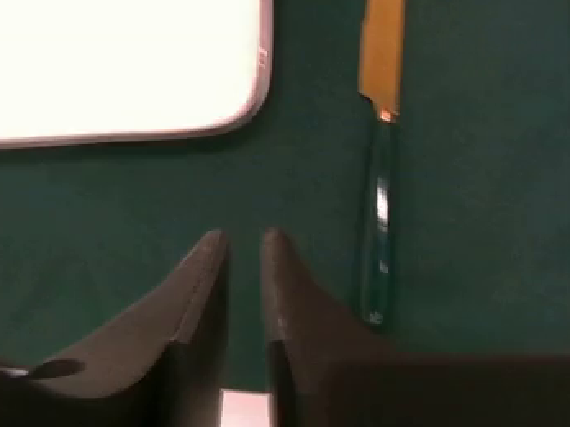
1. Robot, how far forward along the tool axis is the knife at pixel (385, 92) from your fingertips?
111 mm.
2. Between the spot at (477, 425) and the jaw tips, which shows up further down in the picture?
The spot at (477, 425).
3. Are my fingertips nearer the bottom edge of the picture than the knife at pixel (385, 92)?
Yes.
